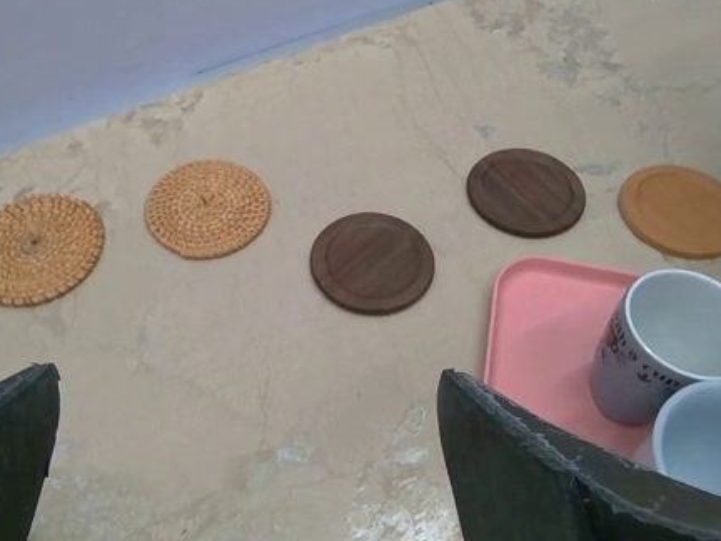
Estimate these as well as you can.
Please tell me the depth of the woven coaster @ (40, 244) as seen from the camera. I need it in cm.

49.9 centimeters, roughly.

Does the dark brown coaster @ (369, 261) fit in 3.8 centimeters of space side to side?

Nope

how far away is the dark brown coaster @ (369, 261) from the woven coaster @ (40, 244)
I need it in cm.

~25.1 centimeters

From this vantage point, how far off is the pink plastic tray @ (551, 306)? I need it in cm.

The camera is 45.2 centimeters from the pink plastic tray @ (551, 306).

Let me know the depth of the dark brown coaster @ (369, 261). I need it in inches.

About 18.7 inches from the camera.

